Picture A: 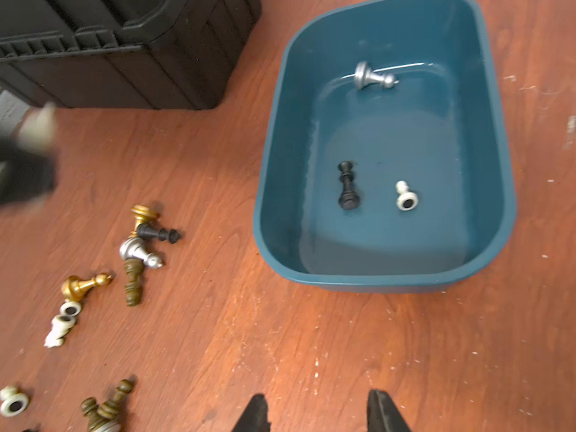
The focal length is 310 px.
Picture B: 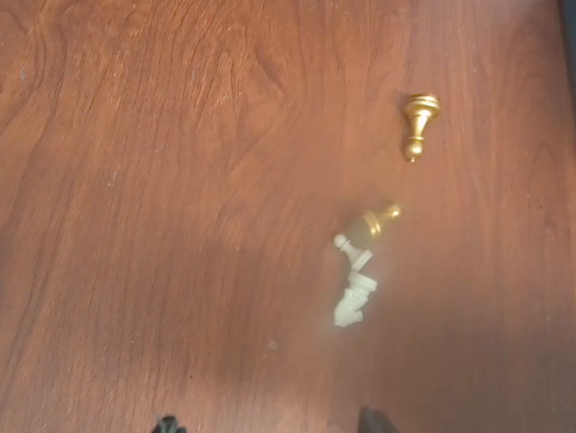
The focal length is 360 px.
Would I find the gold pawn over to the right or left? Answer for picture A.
Left

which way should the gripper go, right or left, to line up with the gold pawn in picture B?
Right

